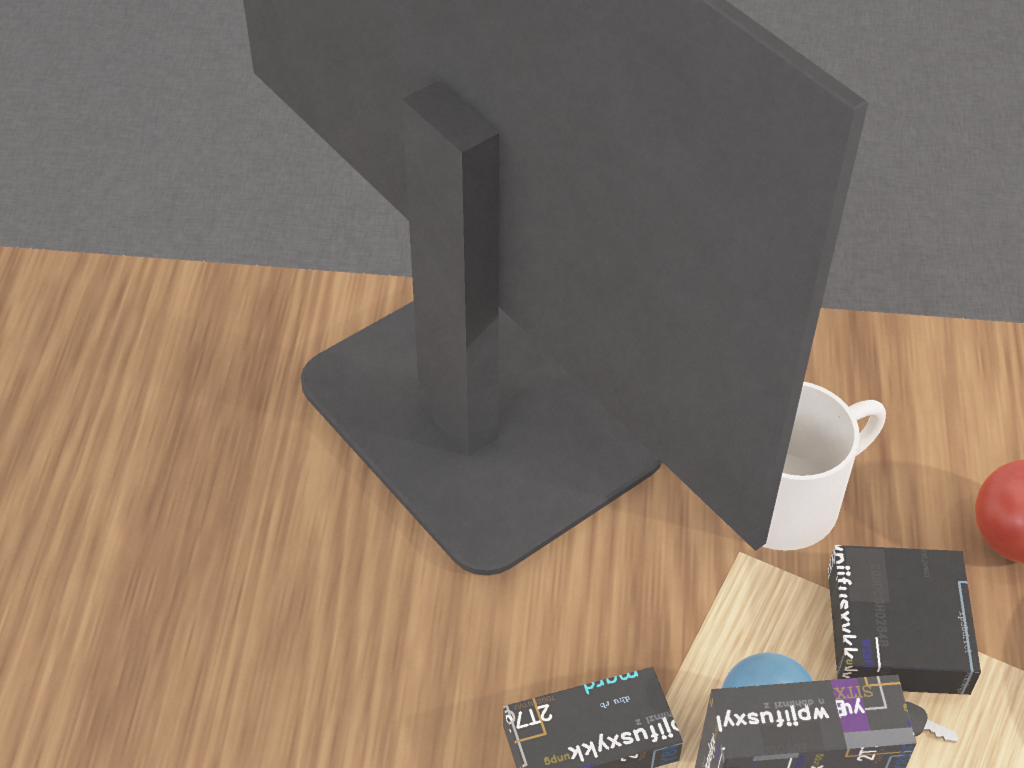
What distance separates the monitor at pixel [589, 234] from the camera? Measure in mm.
Answer:
About 844 millimetres.
What distance separates the box at pixel [904, 617] from the camera? Measure in mm.
Answer:
About 967 millimetres.
What distance separates the point at [603, 412] from the camera? Measure in mm.
Answer:
About 1090 millimetres.
What distance separates the point at [267, 204] from the camera? Measure in mm.
Answer:
About 2365 millimetres.
What distance separates the point at [181, 760] from the camera? Measure in mm.
Answer:
About 935 millimetres.
What distance separates the point at [877, 753] from the camera? Measure in mm.
Answer:
About 750 millimetres.
the depth at the point at [122, 655]? Measure in mm.
Answer:
About 979 millimetres.
the camera and the point at [1022, 558] more than 560 millimetres apart?
Answer:
Yes.
